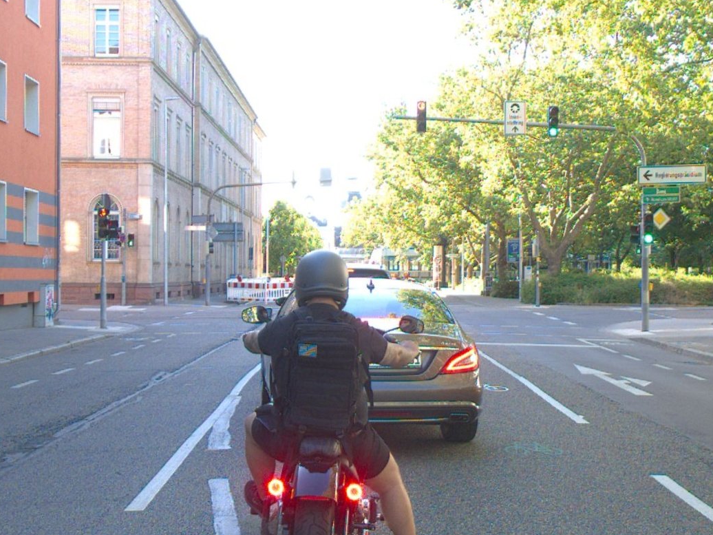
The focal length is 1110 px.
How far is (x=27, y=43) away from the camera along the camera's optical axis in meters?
28.4

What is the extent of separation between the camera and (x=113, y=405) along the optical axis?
13212 millimetres

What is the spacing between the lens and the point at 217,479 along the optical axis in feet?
27.5

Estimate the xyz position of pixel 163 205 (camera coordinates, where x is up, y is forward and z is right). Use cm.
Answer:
(272, 5151, -890)

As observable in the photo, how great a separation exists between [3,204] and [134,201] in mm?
21542

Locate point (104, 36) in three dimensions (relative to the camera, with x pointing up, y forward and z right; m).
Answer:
(10.79, 54.82, -12.36)

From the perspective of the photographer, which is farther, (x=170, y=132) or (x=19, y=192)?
(x=170, y=132)

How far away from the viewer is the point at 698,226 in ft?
205

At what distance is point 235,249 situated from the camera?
3052 inches

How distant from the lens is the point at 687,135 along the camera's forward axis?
50.2 m

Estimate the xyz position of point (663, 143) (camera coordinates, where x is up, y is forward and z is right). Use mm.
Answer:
(5300, 49516, 13756)

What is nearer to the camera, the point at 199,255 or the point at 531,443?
the point at 531,443

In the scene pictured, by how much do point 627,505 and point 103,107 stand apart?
144 feet

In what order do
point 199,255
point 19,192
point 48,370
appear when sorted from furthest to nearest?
point 199,255 > point 19,192 > point 48,370

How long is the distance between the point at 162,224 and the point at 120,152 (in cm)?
411

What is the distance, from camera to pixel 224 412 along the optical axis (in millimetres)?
12334

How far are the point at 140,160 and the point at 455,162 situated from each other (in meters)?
26.1

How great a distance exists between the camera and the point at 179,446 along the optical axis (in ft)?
32.7

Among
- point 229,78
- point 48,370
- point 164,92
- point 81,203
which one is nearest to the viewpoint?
point 48,370

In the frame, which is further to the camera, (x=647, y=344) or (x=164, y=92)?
(x=164, y=92)

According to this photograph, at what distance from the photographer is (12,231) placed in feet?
89.4

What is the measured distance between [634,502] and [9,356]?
595 inches

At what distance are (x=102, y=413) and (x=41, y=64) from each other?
63.2ft
